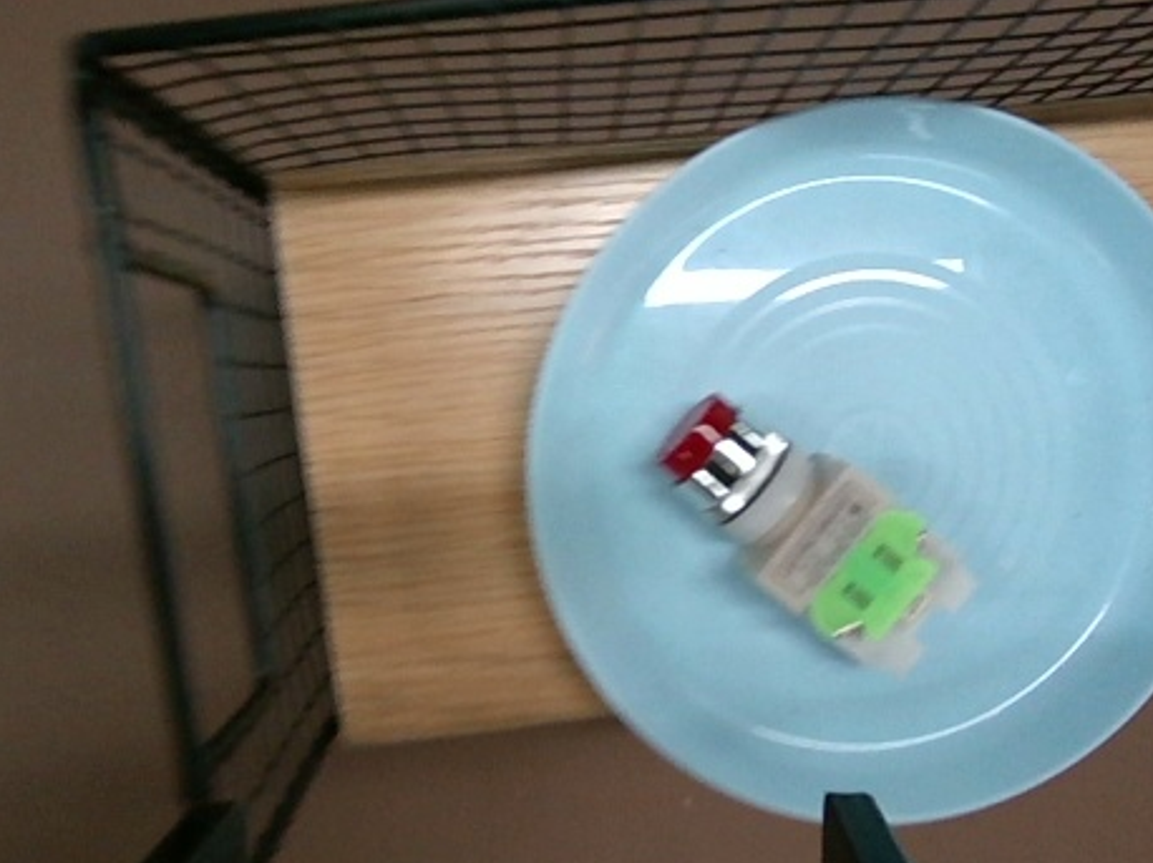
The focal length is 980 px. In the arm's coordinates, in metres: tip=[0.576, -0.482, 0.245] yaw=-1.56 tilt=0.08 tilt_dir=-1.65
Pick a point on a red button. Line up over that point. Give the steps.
Red button: pixel (796, 522)
Where the gripper would land: (533, 596)
Gap right in the image ≈ 0.080 m
Gap up in the image ≈ 0.027 m
Image right, in the arm's axes = (cos(yaw), sin(yaw)) = (cos(-1.56), sin(-1.56)) = (0.011, -1.000)
Image up, in the arm's axes = (-sin(yaw), cos(yaw)) = (1.000, 0.011)
Move = gap right · image right + gap up · image up = 0.080 · (0.011, -1.000) + 0.027 · (1.000, 0.011) = (0.028, -0.080) m
New position = tip + move = (0.576, -0.482) + (0.028, -0.080) = (0.604, -0.562) m
Length of the move = √(0.028² + (-0.080)²) = 0.085 m
Lined up before moving (within 0.02 m)? 0.085 ≥ 0.02, so no
